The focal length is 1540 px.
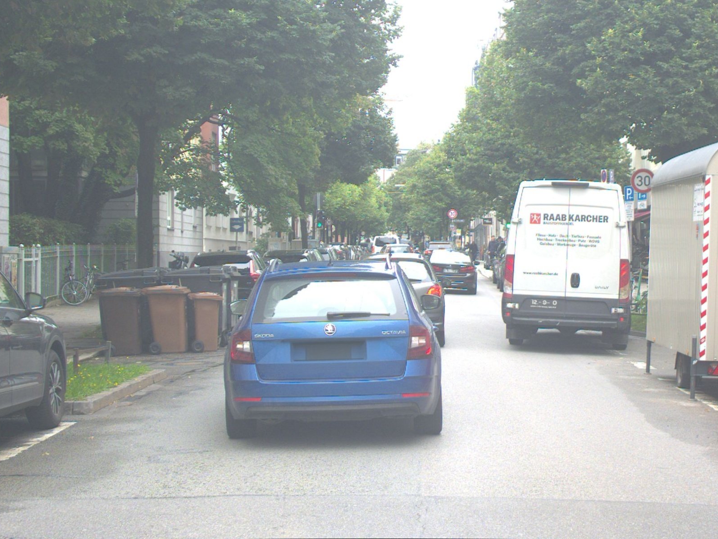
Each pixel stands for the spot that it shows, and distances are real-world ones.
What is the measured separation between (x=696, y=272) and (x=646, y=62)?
1151cm

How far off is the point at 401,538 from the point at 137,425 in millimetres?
6055

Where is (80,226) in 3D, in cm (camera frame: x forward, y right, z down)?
(4239, -766, -118)

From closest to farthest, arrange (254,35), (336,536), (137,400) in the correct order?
(336,536), (137,400), (254,35)

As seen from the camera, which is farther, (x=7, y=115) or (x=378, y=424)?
(x=7, y=115)

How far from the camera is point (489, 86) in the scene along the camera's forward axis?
68.4m

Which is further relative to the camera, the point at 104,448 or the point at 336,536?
the point at 104,448

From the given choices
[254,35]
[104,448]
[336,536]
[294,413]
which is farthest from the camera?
[254,35]

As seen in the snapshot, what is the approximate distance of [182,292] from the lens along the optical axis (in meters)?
24.1

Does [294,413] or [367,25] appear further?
[367,25]

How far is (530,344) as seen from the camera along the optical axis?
2534 centimetres

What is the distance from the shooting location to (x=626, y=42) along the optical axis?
28.3m

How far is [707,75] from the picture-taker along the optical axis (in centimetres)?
2841

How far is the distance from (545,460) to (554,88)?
19180 millimetres

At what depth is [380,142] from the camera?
6763cm

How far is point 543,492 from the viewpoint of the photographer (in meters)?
9.74

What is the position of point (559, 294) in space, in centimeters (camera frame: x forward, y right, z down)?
(2362, 308, 39)

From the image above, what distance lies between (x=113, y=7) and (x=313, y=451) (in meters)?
9.98

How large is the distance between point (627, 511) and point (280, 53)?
17.2 metres

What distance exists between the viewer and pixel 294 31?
2547 centimetres

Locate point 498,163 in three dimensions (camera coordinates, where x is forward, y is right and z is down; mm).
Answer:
(64592, 5870, -4411)

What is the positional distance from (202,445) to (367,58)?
57.4 feet

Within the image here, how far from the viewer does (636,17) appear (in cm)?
2890
